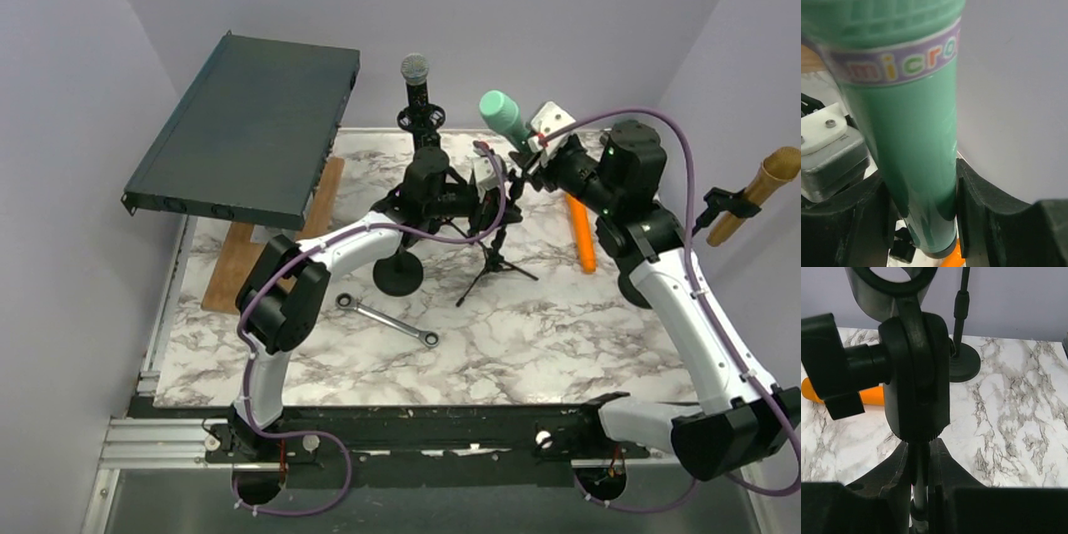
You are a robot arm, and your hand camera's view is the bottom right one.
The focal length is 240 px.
[INFO] camera range to the black clip holder located at (914, 369): 7.8 centimeters
